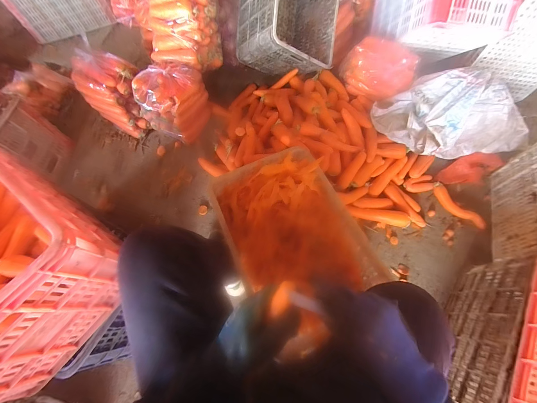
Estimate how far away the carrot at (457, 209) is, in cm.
94.6
